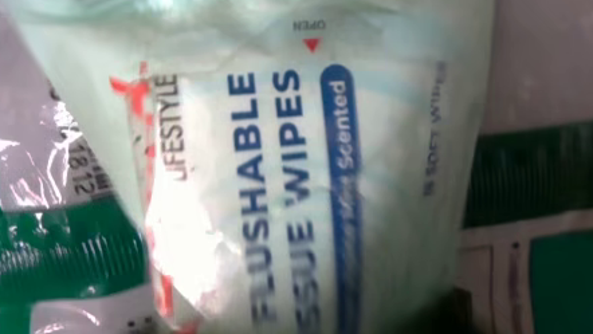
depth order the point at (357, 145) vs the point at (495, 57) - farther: the point at (495, 57)
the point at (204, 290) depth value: 66 millimeters
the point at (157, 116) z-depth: 66 millimeters
